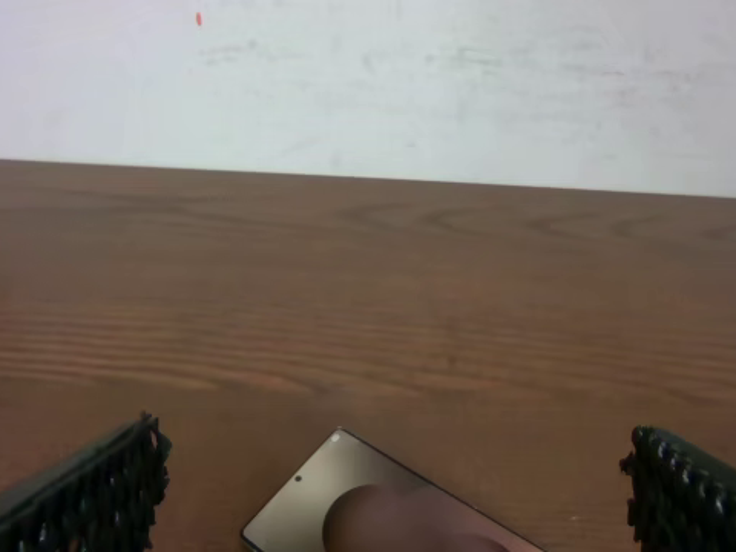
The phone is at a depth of 249 mm.
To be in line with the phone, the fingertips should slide 27 mm to the left.
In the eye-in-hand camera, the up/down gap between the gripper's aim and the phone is 140 mm down.
